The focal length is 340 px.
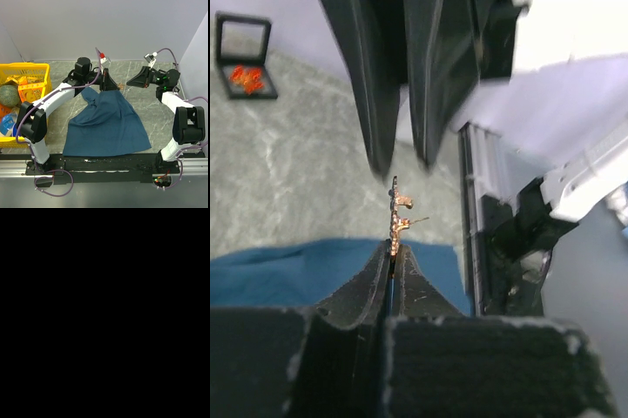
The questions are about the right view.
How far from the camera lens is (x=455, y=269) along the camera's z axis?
51.0cm

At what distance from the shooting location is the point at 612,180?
41.0 cm

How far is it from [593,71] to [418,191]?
1.328ft

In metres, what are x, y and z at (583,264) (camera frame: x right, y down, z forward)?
(0.334, 0.112, 0.696)

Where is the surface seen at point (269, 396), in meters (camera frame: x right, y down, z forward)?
(-0.013, 0.016, 0.029)

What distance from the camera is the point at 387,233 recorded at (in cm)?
48.6

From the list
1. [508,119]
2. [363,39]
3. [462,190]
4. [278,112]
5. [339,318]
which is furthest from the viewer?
[508,119]

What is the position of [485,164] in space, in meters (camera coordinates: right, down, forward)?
(0.134, -0.090, 0.693)

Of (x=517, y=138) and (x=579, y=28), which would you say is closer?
(x=579, y=28)

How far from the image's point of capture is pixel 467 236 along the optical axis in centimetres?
56.8

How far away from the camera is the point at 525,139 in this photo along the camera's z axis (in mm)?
783

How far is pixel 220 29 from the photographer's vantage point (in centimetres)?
43.8

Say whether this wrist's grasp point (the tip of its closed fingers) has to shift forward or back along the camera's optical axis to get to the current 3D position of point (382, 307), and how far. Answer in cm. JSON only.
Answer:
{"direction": "back", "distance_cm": 6.9}

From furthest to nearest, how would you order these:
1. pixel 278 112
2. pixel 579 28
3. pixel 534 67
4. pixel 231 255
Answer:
pixel 278 112, pixel 231 255, pixel 534 67, pixel 579 28

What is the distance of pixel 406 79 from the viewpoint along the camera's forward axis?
17.7 centimetres

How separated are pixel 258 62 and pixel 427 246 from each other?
0.38 m

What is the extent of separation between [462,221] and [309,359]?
55.0cm

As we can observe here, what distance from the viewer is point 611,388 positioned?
1.834 ft

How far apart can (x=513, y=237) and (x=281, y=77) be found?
44.4 cm

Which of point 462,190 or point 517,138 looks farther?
point 517,138

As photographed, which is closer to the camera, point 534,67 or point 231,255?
point 534,67

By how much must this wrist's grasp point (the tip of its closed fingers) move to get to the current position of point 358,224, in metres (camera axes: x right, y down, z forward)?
(-0.074, 0.004, 0.320)

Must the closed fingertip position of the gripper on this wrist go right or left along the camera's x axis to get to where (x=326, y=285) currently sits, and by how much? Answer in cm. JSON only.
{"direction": "left", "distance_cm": 9.9}

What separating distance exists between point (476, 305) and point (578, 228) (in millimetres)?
381

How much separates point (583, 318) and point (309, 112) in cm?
58.3

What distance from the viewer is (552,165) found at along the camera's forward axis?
0.83 m

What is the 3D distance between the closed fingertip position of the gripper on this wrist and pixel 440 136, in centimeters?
5.4
